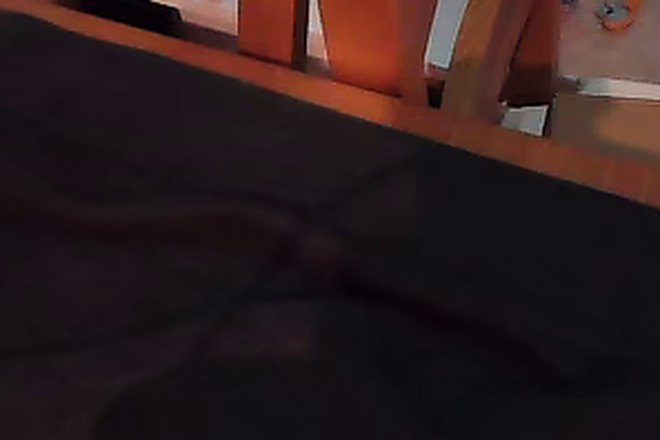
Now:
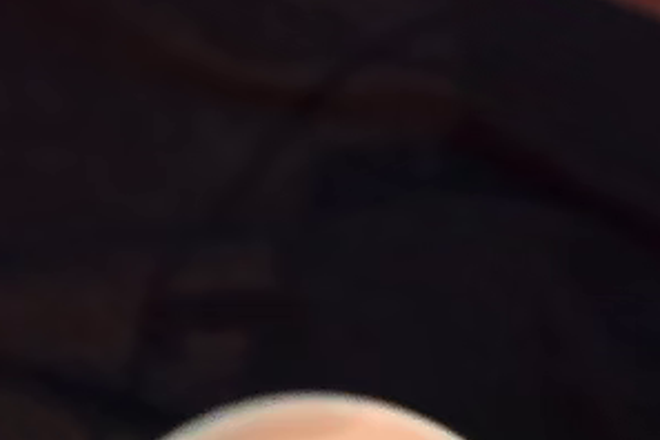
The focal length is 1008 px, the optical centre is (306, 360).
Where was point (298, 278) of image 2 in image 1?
[136, 383]
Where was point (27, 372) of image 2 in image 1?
out of view
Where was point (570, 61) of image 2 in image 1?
[370, 183]
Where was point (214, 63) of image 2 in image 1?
[63, 208]
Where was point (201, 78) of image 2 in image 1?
[51, 222]
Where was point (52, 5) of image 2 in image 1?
out of view
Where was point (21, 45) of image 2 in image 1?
out of view
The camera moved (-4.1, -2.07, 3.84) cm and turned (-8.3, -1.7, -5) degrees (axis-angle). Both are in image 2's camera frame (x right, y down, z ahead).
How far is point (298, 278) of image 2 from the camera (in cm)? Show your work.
Same point in image 1: (136, 383)
Lens distortion: small
With the camera's turn undone = (136, 383) rotated by (8.3, 1.7, 5) degrees = (170, 223)
Parallax in x = 170 - 298 = -128 px
Pixels from centre = 170 - 306 = -136 px
Depth = (focal length * move right - pixels from centre * move ahead) / parallax = (1008 * (-4.1) - (-136) * 3.84) / (-128) = (-4132.8 - (-522.24)) / (-128) = -3610.56 / (-128) = 28.2 cm
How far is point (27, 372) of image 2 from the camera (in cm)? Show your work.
Same point in image 1: out of view, so can't triangulate
Estimated depth: about 26.7 cm
